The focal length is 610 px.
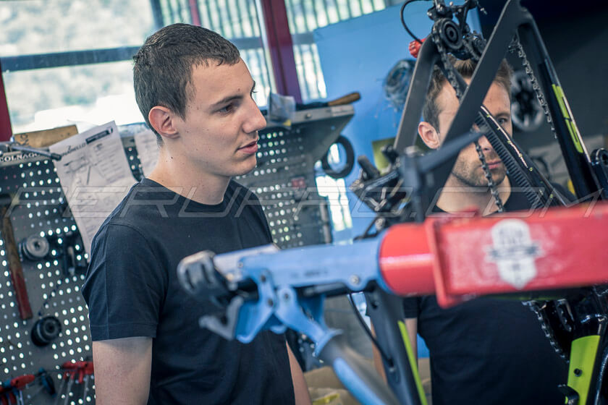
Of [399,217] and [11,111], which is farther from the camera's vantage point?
[11,111]

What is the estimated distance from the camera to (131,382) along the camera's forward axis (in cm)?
107

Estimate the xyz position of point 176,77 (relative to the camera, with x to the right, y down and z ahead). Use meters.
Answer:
(-0.26, -0.26, 1.23)

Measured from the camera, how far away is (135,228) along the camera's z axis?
1.15 m

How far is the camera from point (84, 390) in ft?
5.92

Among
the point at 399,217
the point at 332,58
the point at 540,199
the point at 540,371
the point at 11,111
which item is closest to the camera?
the point at 399,217

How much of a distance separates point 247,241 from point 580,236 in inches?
36.3

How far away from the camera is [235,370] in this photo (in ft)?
3.86

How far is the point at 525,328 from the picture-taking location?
131cm

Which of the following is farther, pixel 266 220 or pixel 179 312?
pixel 266 220

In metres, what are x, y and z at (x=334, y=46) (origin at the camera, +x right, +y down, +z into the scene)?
(0.13, -0.67, 2.61)

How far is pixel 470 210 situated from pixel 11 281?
1513 millimetres

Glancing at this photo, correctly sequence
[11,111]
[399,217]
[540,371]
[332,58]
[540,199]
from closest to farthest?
[399,217] < [540,199] < [540,371] < [11,111] < [332,58]

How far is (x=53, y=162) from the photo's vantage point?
1878mm

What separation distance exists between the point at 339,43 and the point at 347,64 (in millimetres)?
101

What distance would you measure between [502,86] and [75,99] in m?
1.58

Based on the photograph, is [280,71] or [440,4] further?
[280,71]

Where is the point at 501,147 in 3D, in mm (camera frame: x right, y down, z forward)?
(339, -95, 1035)

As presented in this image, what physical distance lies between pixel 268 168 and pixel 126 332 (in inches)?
54.5

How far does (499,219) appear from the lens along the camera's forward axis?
0.55m

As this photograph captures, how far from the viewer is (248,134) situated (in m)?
1.24

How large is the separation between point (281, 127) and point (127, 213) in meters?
1.29

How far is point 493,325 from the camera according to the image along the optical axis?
4.30ft
